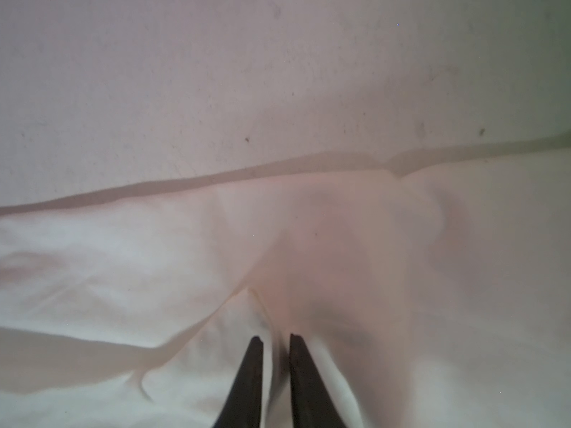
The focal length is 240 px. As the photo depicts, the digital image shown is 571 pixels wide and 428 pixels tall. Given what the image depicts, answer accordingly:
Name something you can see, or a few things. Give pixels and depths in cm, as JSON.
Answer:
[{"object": "white shirt", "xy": [426, 296], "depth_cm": 10.8}]

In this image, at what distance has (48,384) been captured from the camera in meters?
0.11

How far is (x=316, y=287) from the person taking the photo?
111 mm

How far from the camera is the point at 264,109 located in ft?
0.39

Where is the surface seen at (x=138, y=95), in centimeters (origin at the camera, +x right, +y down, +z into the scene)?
(-7.7, -5.8, 12.2)

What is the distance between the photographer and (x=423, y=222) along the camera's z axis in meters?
0.11

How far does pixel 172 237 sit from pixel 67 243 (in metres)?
0.06

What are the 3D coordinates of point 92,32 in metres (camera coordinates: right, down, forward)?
(-0.104, -0.091, 0.124)

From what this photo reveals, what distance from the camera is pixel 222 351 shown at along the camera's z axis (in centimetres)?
10.7

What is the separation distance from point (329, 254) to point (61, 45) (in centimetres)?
17.7

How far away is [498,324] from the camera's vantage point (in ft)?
0.35

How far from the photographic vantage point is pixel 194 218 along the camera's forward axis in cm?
11.3

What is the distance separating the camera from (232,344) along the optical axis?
0.351 ft

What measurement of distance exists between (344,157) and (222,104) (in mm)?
65

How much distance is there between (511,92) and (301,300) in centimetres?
12.8
